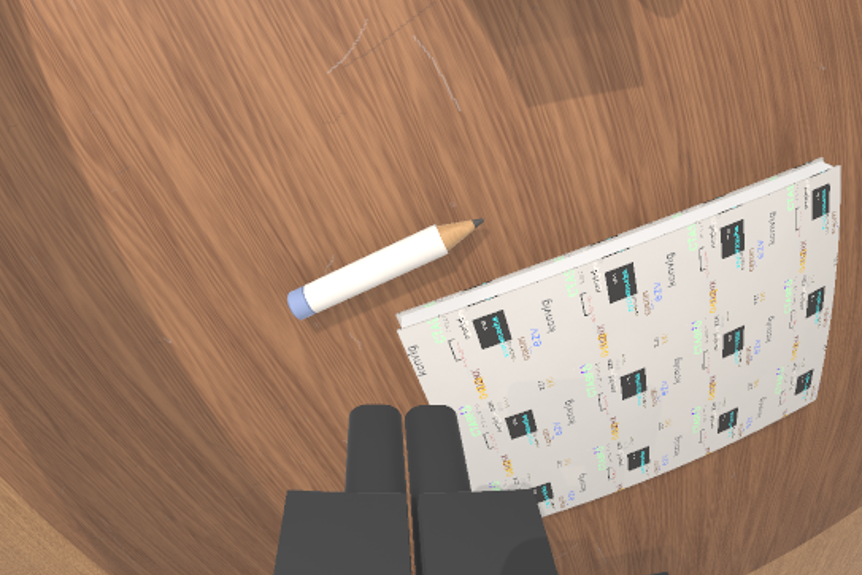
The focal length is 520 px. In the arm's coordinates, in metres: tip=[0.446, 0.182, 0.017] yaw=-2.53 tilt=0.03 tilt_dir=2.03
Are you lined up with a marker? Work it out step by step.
Marker: at (378, 267)
Where the gripper would land: (391, 259)
Error right in the image ~ -0.005 m
Error up in the image ~ -0.004 m
Image right, in the arm's axes = (cos(yaw), sin(yaw)) = (cos(-2.53), sin(-2.53)) = (-0.819, -0.574)
Image up, in the arm's axes = (-sin(yaw), cos(yaw)) = (0.574, -0.819)
Move = error right * image right + error up * image up = -0.005 * (-0.819, -0.574) + (-0.004) * (0.574, -0.819) = (0.002, 0.006) m
Target = tip + move = (0.446, 0.182) + (0.002, 0.006) = (0.448, 0.188) m
Distance to move = sqrt(0.002**2 + 0.006**2) = 0.006 m
Lined up (within 0.02 m)? 0.006 < 0.02, so yes
